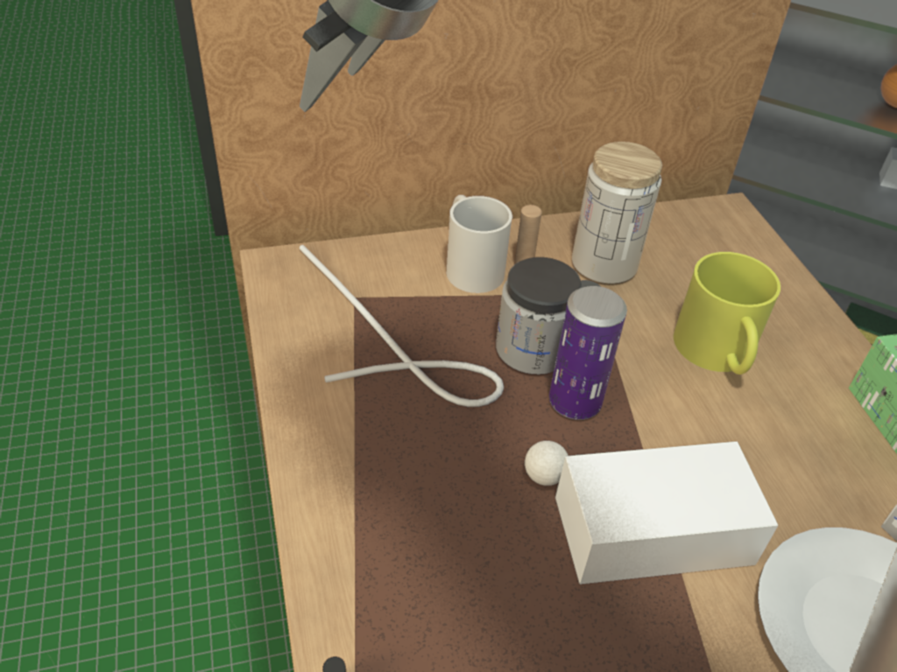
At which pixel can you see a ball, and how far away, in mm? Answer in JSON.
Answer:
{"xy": [545, 462], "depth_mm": 754}

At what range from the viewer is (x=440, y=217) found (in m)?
1.100

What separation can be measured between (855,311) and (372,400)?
4.374 ft

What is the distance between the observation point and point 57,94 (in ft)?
8.717

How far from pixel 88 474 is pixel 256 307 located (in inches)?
35.97

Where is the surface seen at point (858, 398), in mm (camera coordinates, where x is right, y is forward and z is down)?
(419, 874, 64)

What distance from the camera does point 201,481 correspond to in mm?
1649

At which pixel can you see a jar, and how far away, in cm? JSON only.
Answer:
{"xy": [534, 313], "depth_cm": 82.2}

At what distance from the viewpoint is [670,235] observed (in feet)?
3.489

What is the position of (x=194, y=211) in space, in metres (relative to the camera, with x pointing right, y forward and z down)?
(-0.674, 2.264, -0.331)

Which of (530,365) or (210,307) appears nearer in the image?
(530,365)

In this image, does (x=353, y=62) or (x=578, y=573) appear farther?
(x=578, y=573)

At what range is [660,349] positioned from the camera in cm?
91.7

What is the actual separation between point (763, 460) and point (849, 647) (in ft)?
0.619

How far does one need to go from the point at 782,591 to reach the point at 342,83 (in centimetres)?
66.7

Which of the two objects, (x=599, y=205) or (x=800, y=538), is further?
(x=599, y=205)

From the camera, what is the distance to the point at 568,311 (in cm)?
76.2

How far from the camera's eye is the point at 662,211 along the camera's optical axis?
1.100 m

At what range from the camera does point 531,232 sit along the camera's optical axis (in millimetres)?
956
